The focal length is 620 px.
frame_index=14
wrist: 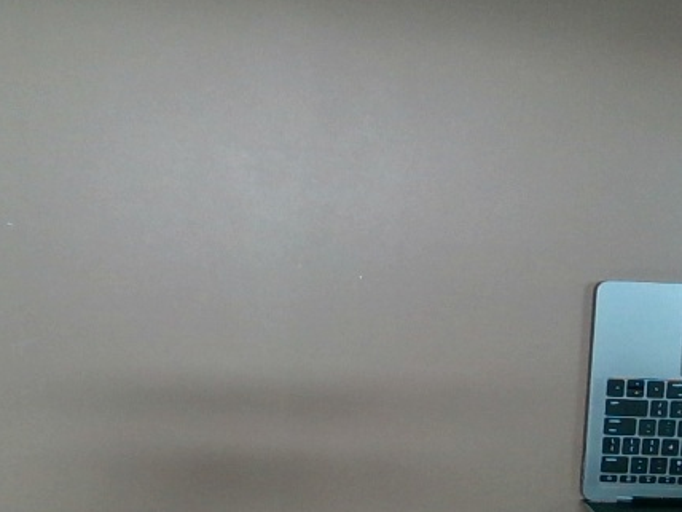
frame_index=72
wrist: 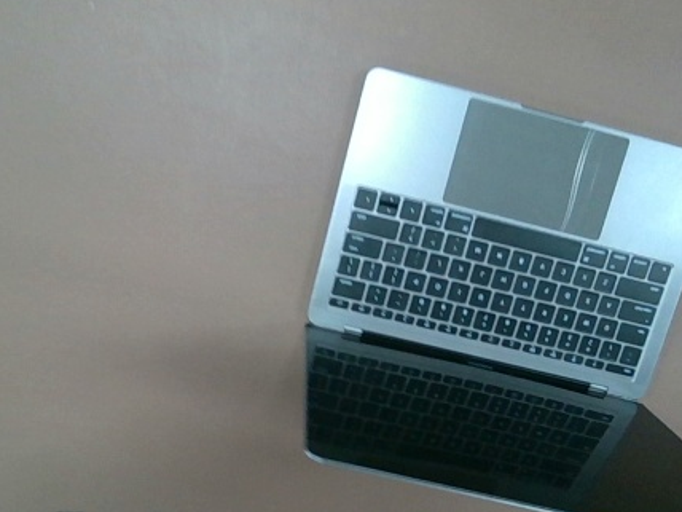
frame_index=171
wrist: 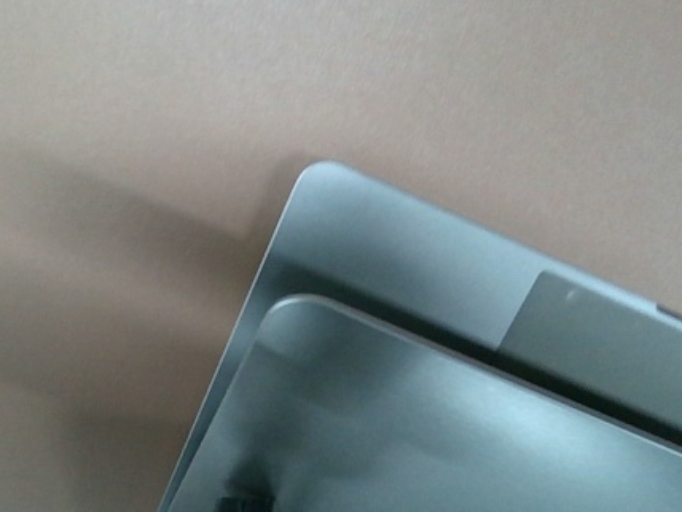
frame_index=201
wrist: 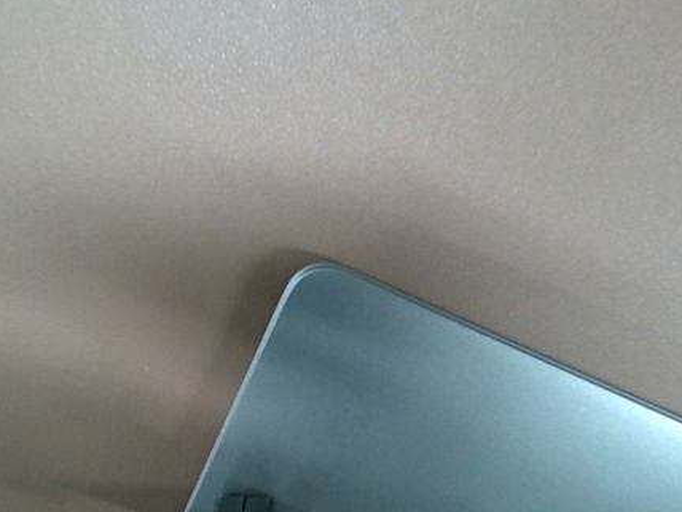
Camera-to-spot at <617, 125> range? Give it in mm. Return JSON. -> {"value_mm": 151}
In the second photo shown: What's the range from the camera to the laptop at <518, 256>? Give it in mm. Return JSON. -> {"value_mm": 525}
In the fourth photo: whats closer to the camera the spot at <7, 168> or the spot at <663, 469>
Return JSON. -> {"value": "spot at <7, 168>"}
